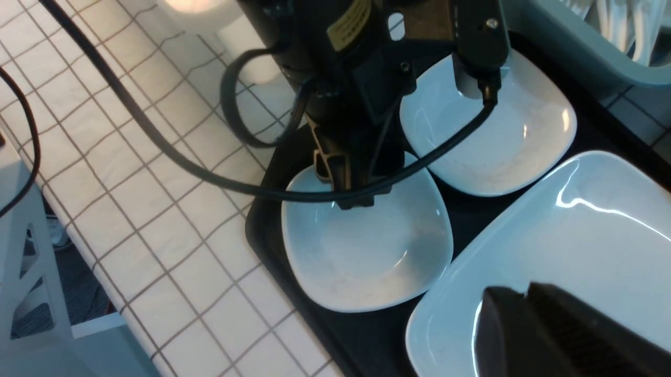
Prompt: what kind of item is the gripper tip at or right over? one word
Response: dish

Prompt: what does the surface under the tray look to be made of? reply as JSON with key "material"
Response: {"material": "ceramic tile"}

Prompt: Is the tiled tabletop @ 131,146 more in the foreground than the plate @ 577,235?
Response: nope

Prompt: Please determine whether the surface at 150,85 is closer to the camera than the surface at 606,305.
Response: nope

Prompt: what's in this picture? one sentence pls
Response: A black robot gripper with loose cables is over white dishes in a dark tray on a white tiled surface, with a grey-green bin of white utensils at the top right.

